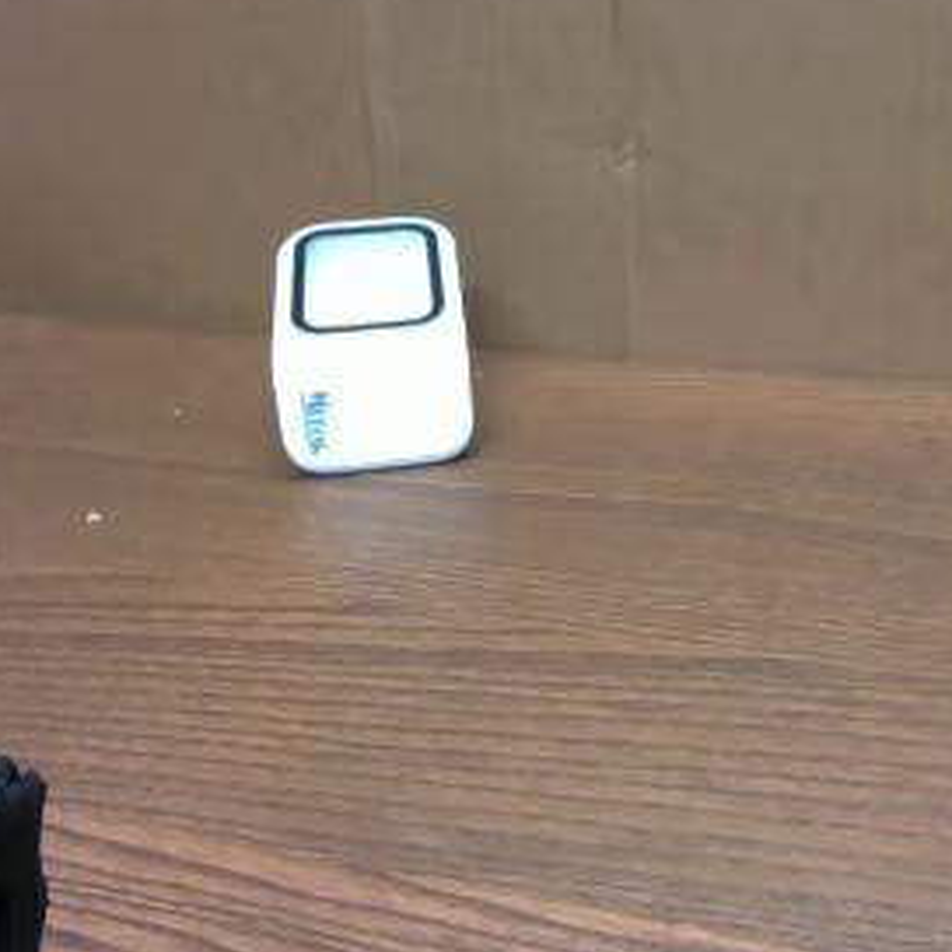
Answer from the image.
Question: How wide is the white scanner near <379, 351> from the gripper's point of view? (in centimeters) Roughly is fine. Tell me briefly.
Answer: A gripper closing on the white scanner near <379, 351> needs an opening of about 9 cm.

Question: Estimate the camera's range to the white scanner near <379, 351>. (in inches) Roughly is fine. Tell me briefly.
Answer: The white scanner near <379, 351> lies at roughly 21 in from the camera.

